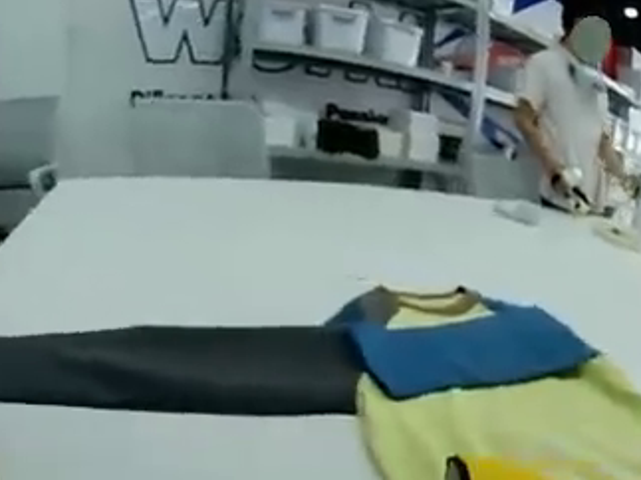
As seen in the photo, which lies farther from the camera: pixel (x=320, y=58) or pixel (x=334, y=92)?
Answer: Pixel (x=334, y=92)
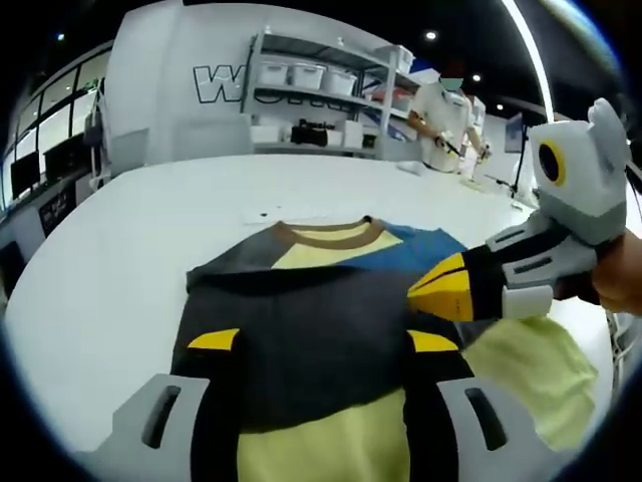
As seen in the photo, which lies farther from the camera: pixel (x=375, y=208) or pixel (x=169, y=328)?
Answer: Pixel (x=375, y=208)
